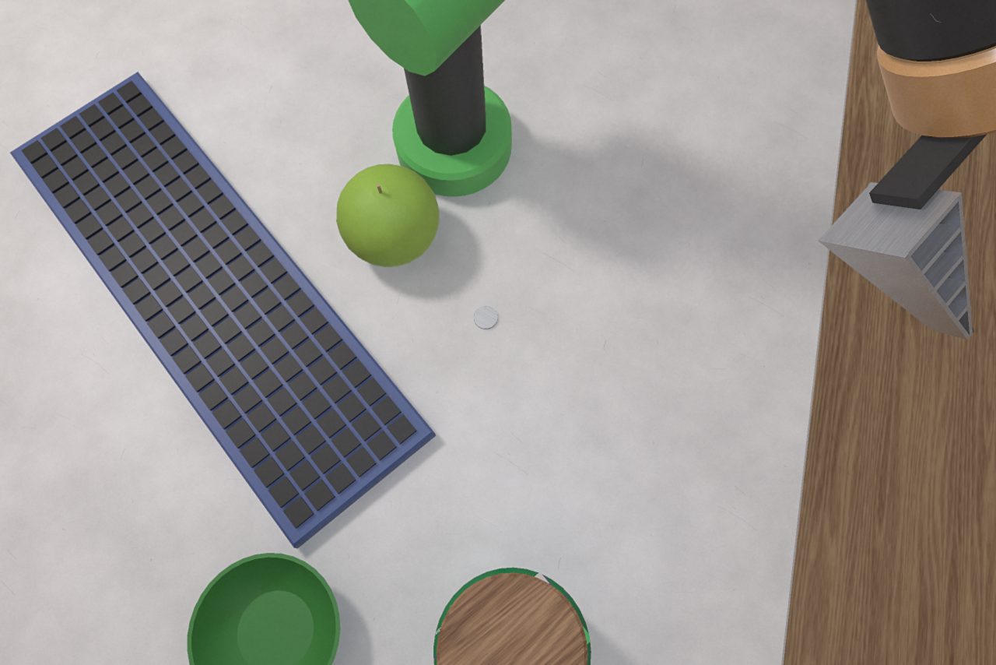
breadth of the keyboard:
12.9 cm
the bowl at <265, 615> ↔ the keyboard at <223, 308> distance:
23.6 cm
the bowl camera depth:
54.2 cm
